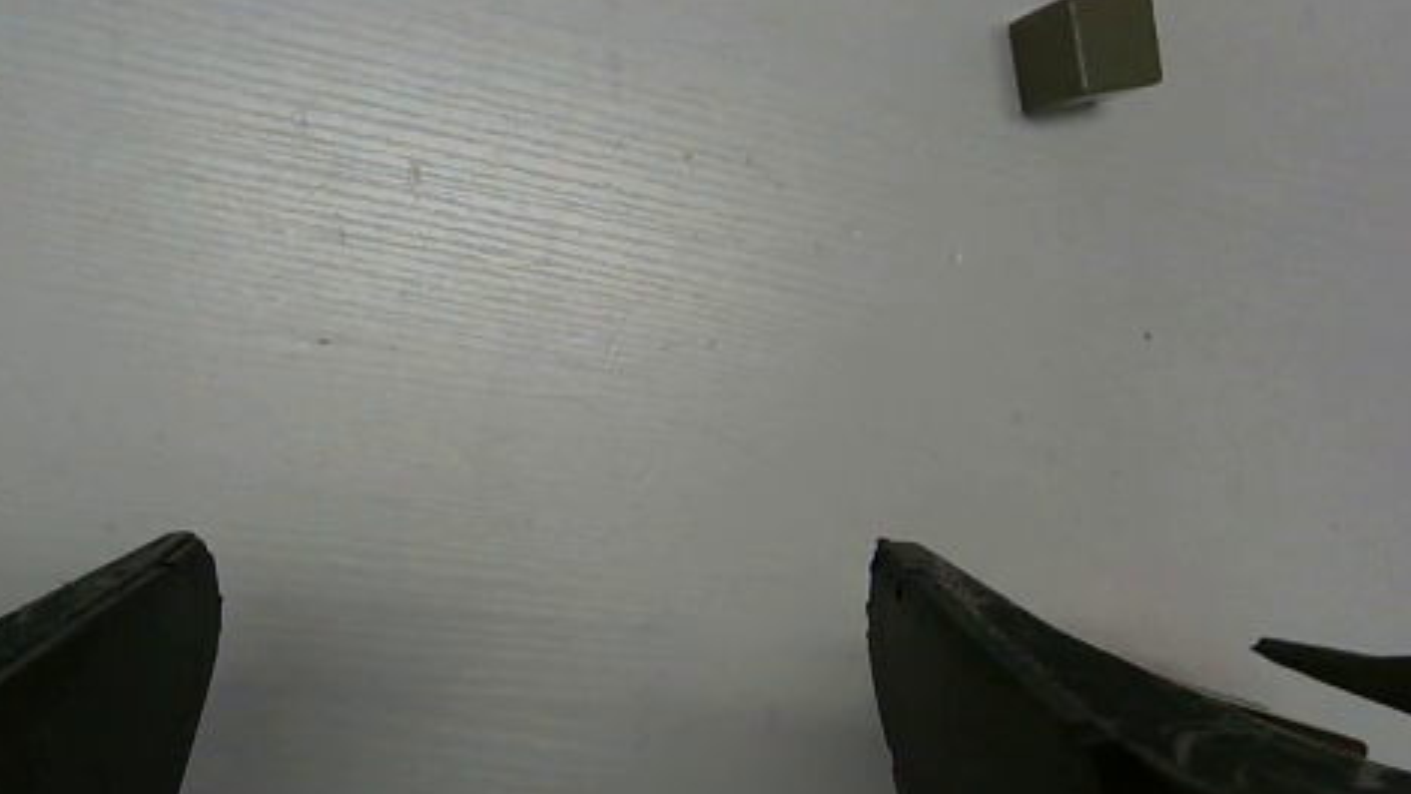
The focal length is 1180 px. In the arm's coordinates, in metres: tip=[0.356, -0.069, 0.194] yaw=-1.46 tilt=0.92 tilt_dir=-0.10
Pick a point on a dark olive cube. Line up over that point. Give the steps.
Dark olive cube: at (1091, 46)
Where the gripper would land: (389, 497)
Error right in the picture ≈ 0.196 m
Error up in the picture ≈ 0.130 m
Picture right, in the arm's axes = (cos(yaw), sin(yaw)) = (cos(-1.46), sin(-1.46)) = (0.111, -0.994)
Picture up, in the arm's axes = (-sin(yaw), cos(yaw)) = (0.994, 0.111)
Move = error right × picture right + error up × picture up = 0.196 × (0.111, -0.994) + 0.130 × (0.994, 0.111) = (0.151, -0.180) m
New position = tip + move = (0.356, -0.069) + (0.151, -0.180) = (0.507, -0.249) m
Distance to move = √(0.151² + (-0.180)²) = 0.235 m
Lined up already (within 0.02 m)? 0.235 ≥ 0.02, so no
